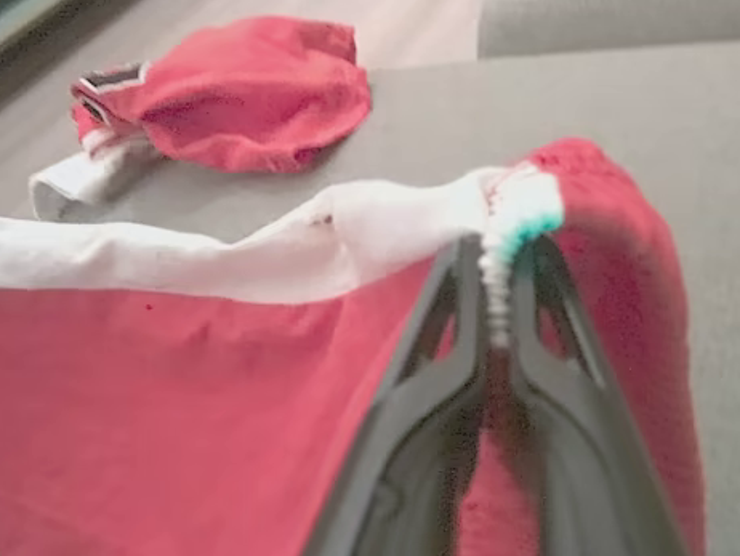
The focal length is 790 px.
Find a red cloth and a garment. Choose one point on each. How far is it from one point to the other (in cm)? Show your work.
Red cloth: at (250, 96), depth ≈ 48.4 cm
Garment: at (136, 364), depth ≈ 22.9 cm
Difference in the image plane ≈ 11.9 cm
Depth difference = 48.4 − 22.9 = 25.5 cm
Total distance = √(difference in the image plane² + depth difference²) = √(11.9² + 25.5²) = 28.1 cm
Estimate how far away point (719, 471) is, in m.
0.23
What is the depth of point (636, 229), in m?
0.10
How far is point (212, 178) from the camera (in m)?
0.50
